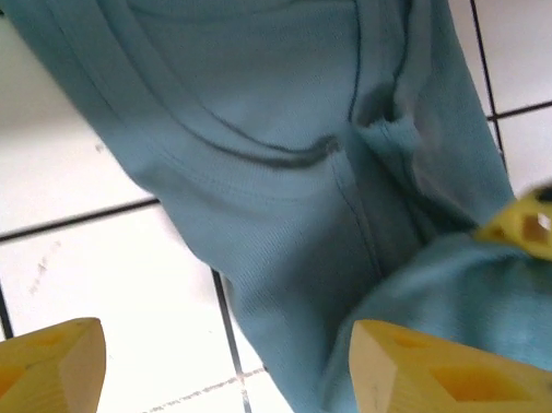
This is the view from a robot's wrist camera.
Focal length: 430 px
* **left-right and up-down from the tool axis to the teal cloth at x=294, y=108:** right 3.7 cm, up 0.4 cm
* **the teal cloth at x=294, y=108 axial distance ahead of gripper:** 15.9 cm
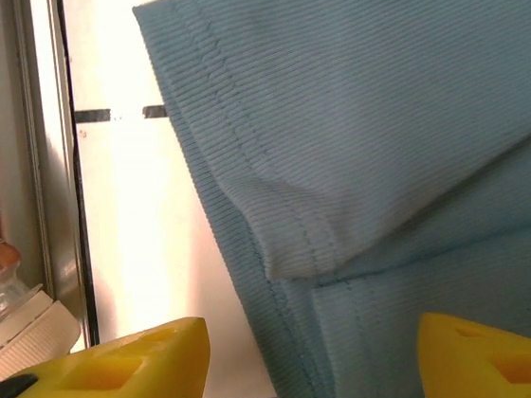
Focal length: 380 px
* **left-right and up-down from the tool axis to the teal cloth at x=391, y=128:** right 2.6 cm, up 3.9 cm
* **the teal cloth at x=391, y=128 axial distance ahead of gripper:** 4.8 cm
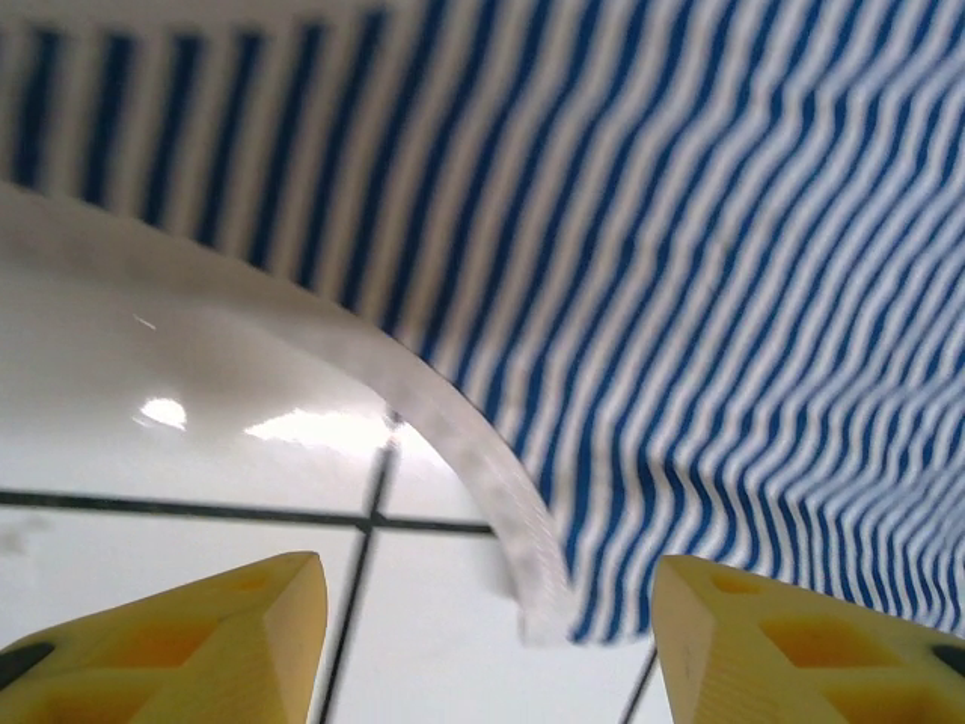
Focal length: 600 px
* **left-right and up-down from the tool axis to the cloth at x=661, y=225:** right 3.9 cm, up 4.1 cm
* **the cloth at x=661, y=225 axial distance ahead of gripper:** 6.6 cm
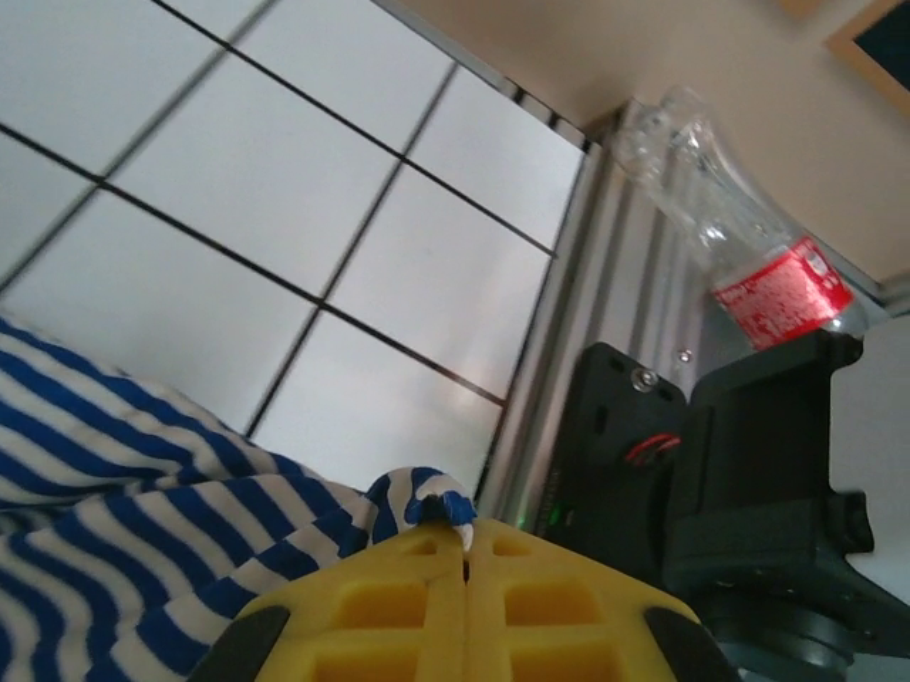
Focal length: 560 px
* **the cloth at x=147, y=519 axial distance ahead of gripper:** 6.6 cm
